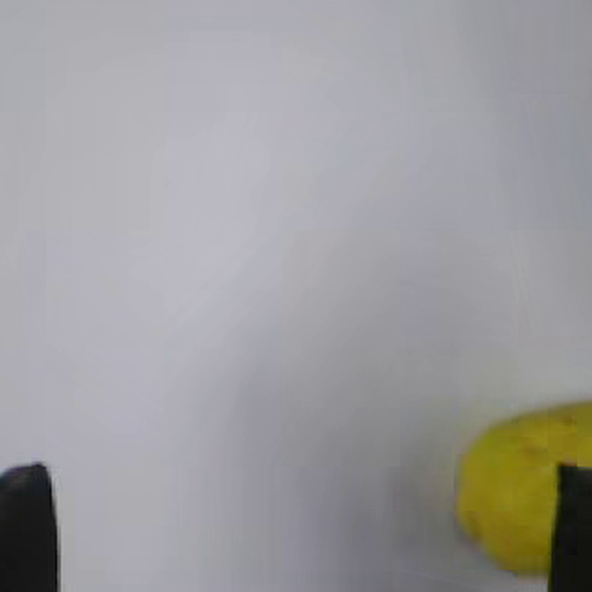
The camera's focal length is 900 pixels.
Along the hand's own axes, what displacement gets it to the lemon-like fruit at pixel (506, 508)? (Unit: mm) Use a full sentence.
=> You'd move 70 mm to the right, 100 mm down and 157 mm forward.
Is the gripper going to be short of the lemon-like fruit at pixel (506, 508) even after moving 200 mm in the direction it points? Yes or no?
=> No
